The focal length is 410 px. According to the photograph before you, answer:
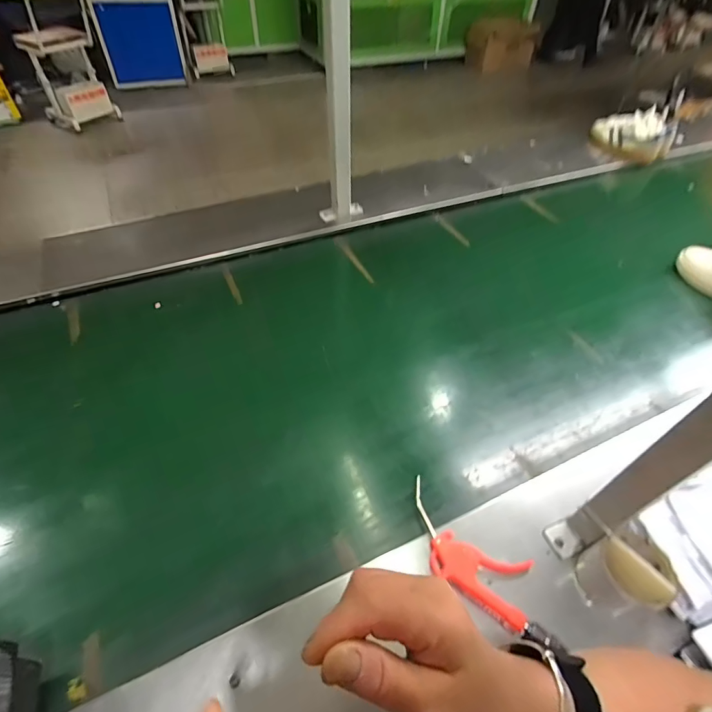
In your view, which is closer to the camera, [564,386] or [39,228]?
[564,386]

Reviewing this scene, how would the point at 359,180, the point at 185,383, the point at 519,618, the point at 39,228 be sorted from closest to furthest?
the point at 519,618, the point at 185,383, the point at 359,180, the point at 39,228

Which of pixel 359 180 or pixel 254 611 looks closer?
pixel 254 611

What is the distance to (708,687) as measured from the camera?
0.260 m

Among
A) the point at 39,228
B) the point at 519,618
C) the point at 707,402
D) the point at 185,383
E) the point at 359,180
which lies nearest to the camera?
the point at 707,402

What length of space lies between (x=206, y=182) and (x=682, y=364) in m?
2.369

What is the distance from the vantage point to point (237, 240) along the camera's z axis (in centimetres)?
108.7

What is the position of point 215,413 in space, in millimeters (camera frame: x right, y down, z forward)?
(-247, 101, 721)

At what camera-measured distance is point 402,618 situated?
0.195m

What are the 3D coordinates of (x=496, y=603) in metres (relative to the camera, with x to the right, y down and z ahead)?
(0.168, 0.295, 0.491)

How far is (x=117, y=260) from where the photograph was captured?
97.5 cm

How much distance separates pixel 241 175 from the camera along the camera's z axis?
241.3 cm

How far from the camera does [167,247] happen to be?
102.1 centimetres

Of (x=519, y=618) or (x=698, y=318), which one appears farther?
(x=698, y=318)

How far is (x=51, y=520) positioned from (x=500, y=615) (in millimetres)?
603

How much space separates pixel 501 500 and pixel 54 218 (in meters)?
2.390

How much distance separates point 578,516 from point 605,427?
23.8 centimetres

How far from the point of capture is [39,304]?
2.776 feet

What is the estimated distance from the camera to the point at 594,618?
49.0 centimetres

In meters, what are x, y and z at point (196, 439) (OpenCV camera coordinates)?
(-0.273, 0.143, 0.702)

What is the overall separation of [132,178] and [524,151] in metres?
2.036

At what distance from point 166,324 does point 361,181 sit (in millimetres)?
793

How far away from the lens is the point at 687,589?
49.2 centimetres
